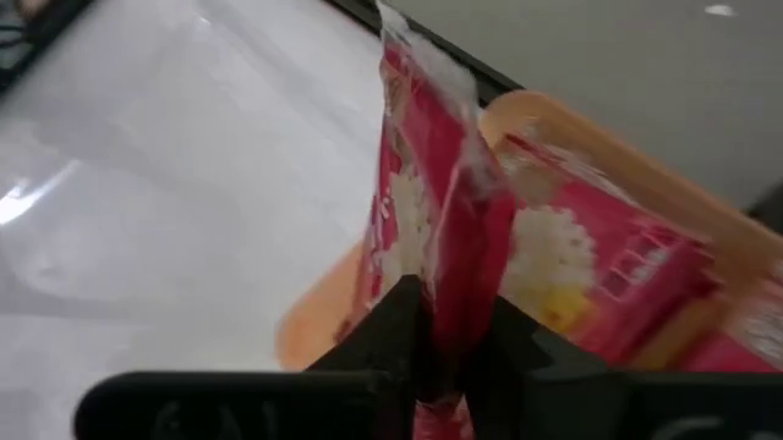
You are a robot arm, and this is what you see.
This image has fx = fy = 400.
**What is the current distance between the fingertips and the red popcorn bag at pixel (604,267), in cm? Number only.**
9.5

